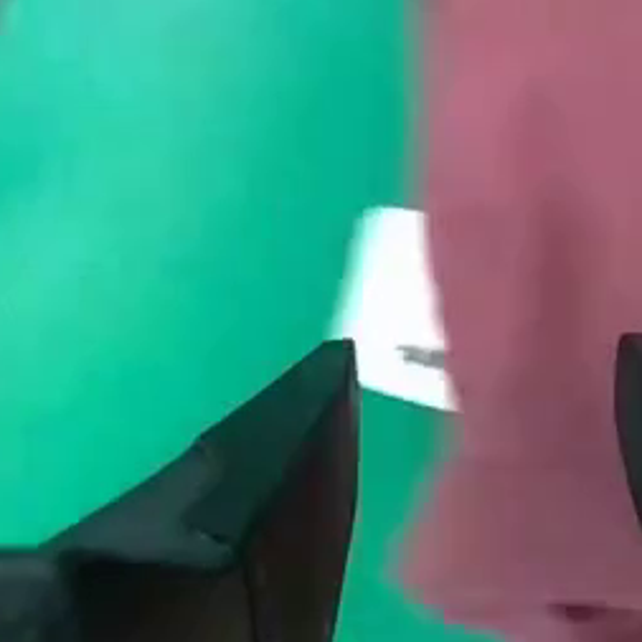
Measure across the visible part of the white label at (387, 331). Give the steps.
Actual span: about 4.2 cm
Edges: (366, 210), (399, 400)
Span in pixels = sqrt((399 - 366)^2 + (400 - 210)^2) = 193 px
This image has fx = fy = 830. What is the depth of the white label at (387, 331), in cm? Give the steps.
Depth = focal length * actual span / span in pixels = 830 * 4.2 / 193 = 18.1 cm
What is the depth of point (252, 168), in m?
0.194
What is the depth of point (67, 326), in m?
0.219
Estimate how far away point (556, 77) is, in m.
0.145
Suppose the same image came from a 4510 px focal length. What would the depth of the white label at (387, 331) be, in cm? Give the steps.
Depth = focal length * actual span / span in pixels = 4510 * 4.2 / 193 = 98.1 cm
